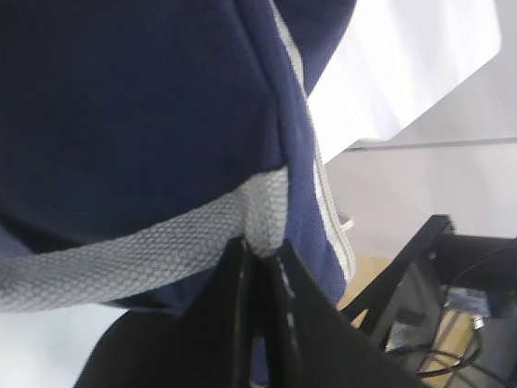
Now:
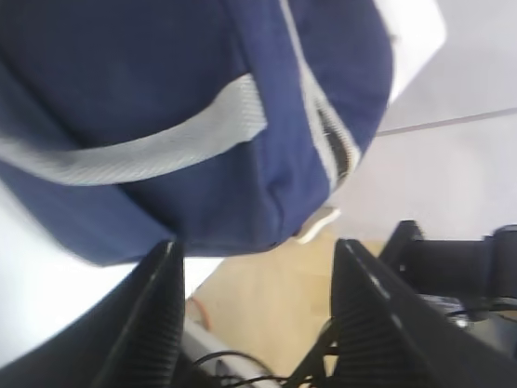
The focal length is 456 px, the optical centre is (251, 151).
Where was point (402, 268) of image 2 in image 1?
[432, 256]
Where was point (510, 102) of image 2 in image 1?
out of view
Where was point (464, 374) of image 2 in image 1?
on the gripper
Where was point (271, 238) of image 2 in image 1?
moved
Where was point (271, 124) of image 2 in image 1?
moved
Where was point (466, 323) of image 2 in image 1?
[484, 320]
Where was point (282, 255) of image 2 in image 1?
hidden
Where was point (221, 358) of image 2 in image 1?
hidden
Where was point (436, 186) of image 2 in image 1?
[456, 208]
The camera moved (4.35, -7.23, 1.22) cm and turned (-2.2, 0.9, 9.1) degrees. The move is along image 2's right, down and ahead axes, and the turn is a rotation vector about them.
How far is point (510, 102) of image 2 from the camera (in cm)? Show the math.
Match in image 1: out of view, so can't triangulate
Depth by eye ≈ 90.8 cm
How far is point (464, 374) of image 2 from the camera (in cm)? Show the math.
Match in image 1: it moves with the camera, so can't triangulate
Depth by eye ≈ 6.3 cm
